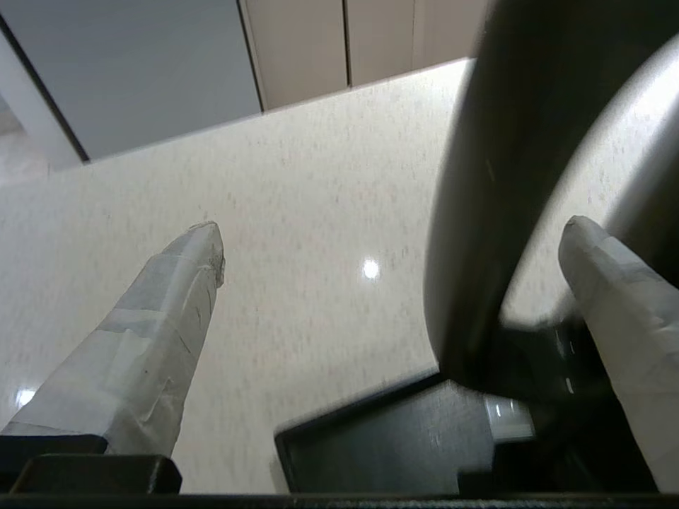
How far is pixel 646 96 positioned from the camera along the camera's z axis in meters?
0.424

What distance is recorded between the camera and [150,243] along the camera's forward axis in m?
0.355

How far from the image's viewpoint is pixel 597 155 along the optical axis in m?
0.376

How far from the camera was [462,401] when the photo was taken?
24.7cm

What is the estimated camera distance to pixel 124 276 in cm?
33.6

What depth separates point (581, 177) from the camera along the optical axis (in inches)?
14.29

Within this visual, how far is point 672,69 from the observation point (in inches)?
17.27

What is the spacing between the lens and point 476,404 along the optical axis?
24.5 centimetres
